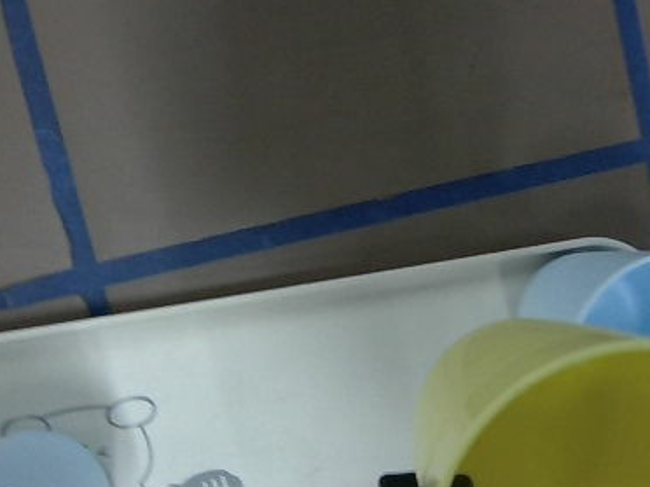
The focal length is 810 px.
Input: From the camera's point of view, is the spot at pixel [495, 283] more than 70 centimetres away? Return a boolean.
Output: false
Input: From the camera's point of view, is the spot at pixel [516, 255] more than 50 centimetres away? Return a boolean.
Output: false
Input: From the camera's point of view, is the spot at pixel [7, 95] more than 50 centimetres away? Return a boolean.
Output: false
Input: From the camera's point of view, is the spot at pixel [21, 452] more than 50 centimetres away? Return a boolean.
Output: false
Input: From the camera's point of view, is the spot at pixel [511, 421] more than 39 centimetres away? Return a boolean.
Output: false
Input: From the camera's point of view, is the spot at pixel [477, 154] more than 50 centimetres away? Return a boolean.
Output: false
